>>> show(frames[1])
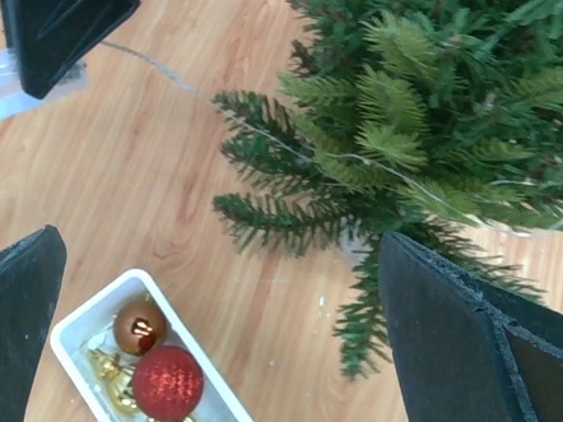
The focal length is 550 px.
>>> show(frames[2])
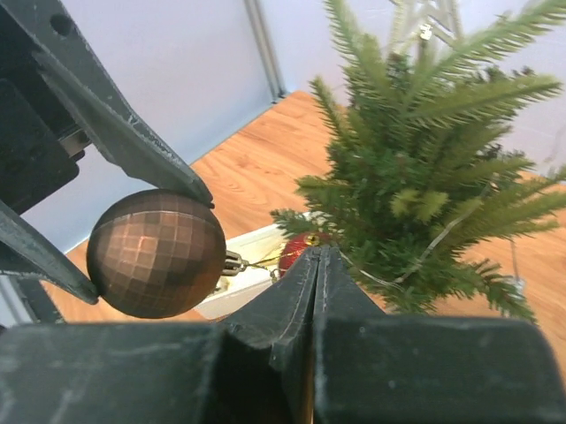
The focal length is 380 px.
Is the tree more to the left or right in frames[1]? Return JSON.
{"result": "right"}
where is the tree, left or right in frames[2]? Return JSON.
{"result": "right"}
